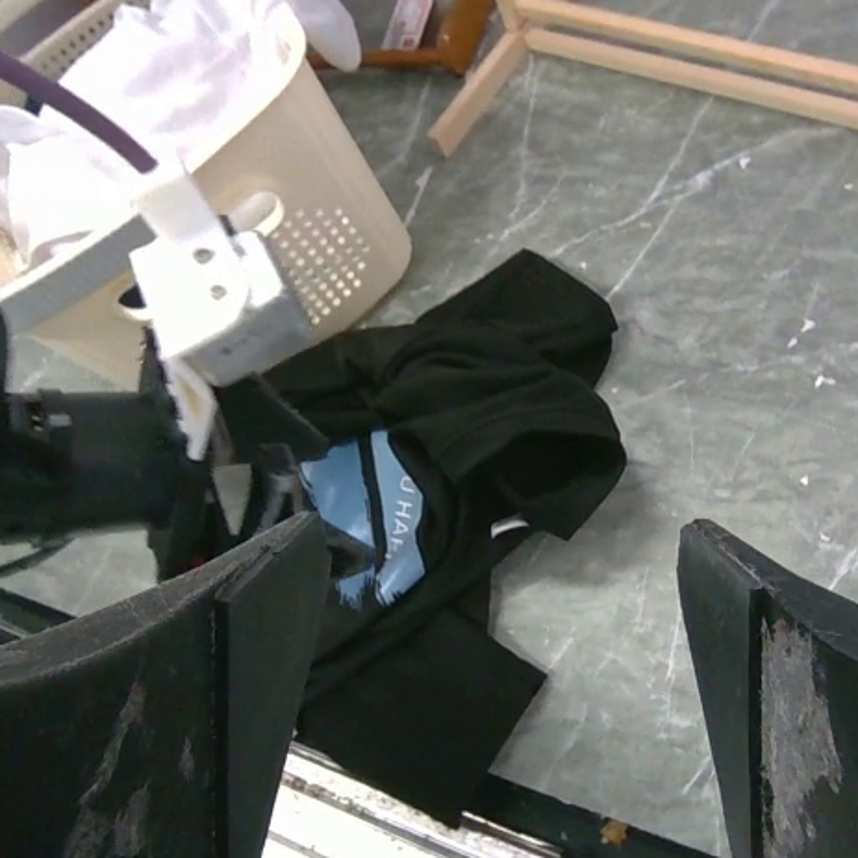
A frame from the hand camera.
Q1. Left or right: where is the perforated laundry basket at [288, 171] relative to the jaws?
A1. Left

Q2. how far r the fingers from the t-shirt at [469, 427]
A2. About 26.3 centimeters

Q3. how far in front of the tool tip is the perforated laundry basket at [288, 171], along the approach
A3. About 32.1 centimeters

